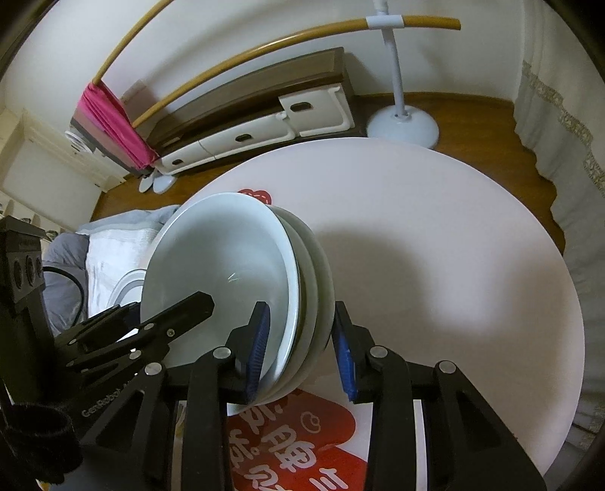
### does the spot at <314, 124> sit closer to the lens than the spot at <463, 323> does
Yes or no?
no

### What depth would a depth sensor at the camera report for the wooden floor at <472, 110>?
approximately 859 mm

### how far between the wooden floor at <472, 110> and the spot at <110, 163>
approximately 3424 mm

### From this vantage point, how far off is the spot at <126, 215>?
approximately 843 mm

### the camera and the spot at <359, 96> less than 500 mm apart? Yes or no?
no

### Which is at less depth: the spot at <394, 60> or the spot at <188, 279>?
the spot at <188, 279>

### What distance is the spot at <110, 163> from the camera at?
approximately 1965 mm

